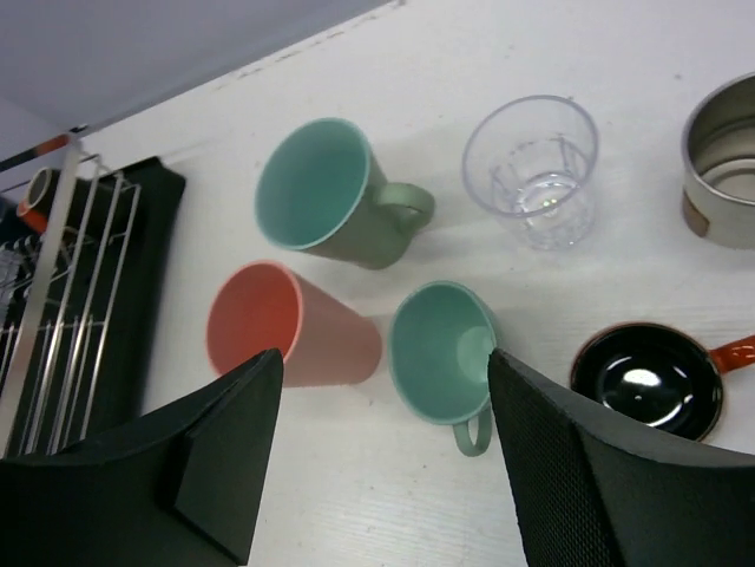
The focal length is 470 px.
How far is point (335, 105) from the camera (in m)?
0.509
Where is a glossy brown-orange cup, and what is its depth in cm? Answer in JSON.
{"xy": [645, 371], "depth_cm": 27.8}
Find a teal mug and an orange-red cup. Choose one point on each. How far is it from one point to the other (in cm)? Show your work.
Teal mug: pixel (326, 201), depth: about 41.6 cm
Orange-red cup: pixel (266, 307), depth: about 35.9 cm
Gap across the image: about 10.1 cm
Depth gap = 41.6 - 35.9 = 5.7 cm
Straight-line distance = sqrt(gap across the image^2 + depth gap^2) = sqrt(10.1^2 + 5.7^2) = 11.6 cm
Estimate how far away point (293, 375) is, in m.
0.302
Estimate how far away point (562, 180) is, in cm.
36.1
